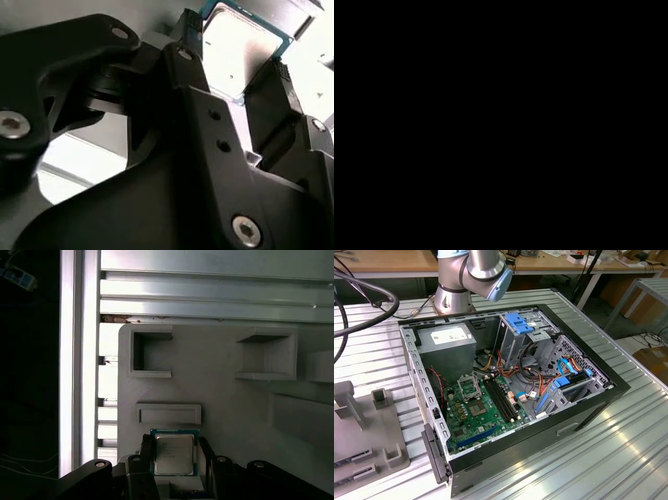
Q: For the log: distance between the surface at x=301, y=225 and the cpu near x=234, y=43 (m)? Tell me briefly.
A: About 0.087 m, straight-line.
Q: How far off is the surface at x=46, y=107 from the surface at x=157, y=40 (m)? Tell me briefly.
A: ~0.053 m
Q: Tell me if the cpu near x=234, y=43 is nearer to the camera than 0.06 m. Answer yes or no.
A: No
